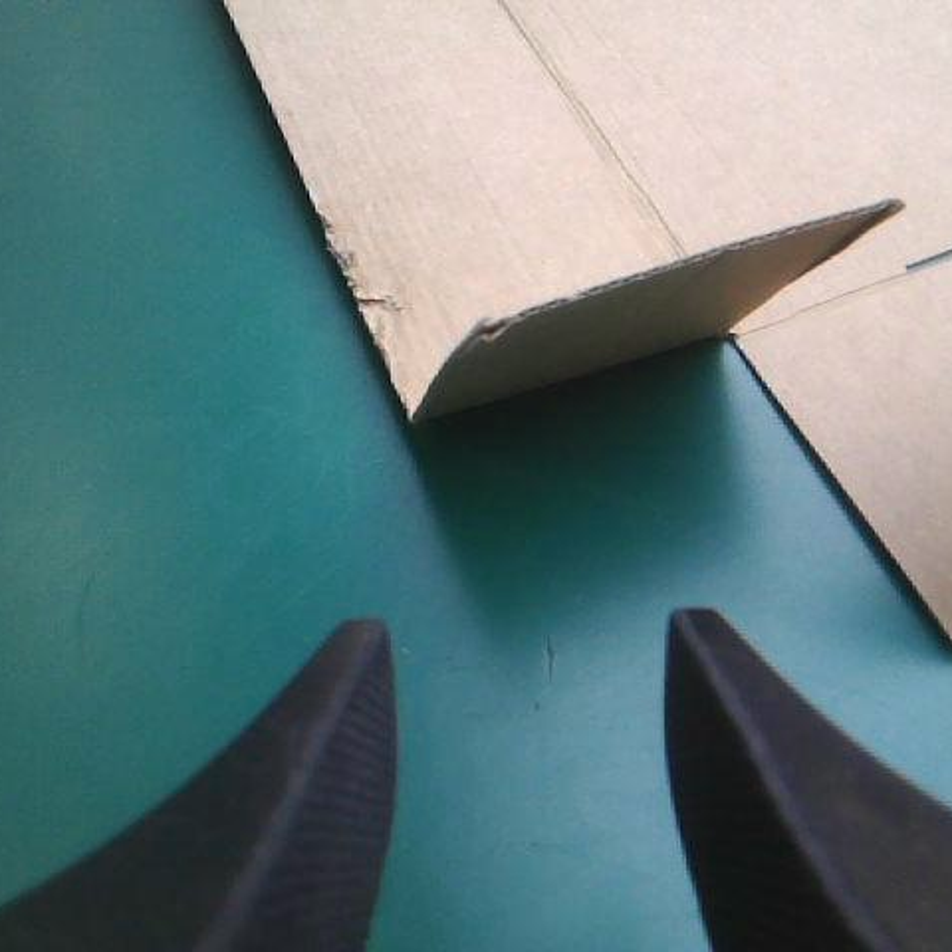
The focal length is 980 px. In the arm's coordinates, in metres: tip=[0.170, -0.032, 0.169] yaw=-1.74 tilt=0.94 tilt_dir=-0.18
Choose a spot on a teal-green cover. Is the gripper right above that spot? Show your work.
Teal-green cover: at (90, 397)
Where the gripper would land: (525, 843)
Offset right in the picture ≈ -0.116 m
Offset up in the picture ≈ 0.117 m
Picture right, in the arm's axes = (cos(yaw), sin(yaw)) = (cos(-1.74), sin(-1.74)) = (-0.168, -0.986)
Picture up, in the arm's axes = (-sin(yaw), cos(yaw)) = (0.986, -0.168)
Move = offset right * picture right + offset up * picture up = -0.116 * (-0.168, -0.986) + 0.117 * (0.986, -0.168) = (0.135, 0.095) m
Target = tip + move = (0.170, -0.032) + (0.135, 0.095) = (0.305, 0.063) m
Distance to move = sqrt(0.135^2 + 0.095^2) = 0.165 m
Lined up (within 0.02 m)? 0.165 >= 0.02, so no
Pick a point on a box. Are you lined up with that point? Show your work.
Box: at (685, 141)
Where the gripper would land: (525, 843)
Offset right in the picture ≈ 0.057 m
Offset up in the picture ≈ 0.213 m
Picture right, in the arm's axes = (cos(yaw), sin(yaw)) = (cos(-1.74), sin(-1.74)) = (-0.168, -0.986)
Picture up, in the arm's axes = (-sin(yaw), cos(yaw)) = (0.986, -0.168)
Move = offset right * picture right + offset up * picture up = 0.057 * (-0.168, -0.986) + 0.213 * (0.986, -0.168) = (0.200, -0.092) m
Target = tip + move = (0.170, -0.032) + (0.200, -0.092) = (0.370, -0.124) m
Distance to move = sqrt(0.200^2 + (-0.092)^2) = 0.220 m
Lined up (within 0.02 m)? 0.220 >= 0.02, so no
